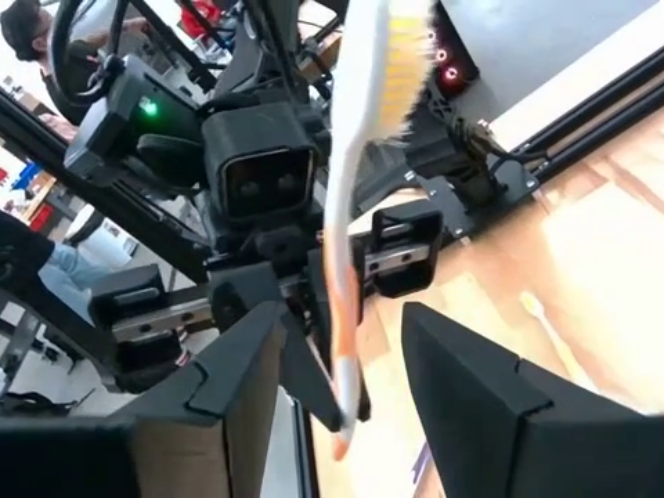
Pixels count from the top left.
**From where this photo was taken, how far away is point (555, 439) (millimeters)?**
about 55 mm

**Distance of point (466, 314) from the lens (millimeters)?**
about 554 mm

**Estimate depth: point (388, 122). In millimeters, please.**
about 99 mm

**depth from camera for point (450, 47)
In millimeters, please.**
about 2319 mm

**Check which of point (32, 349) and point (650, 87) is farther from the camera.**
point (32, 349)

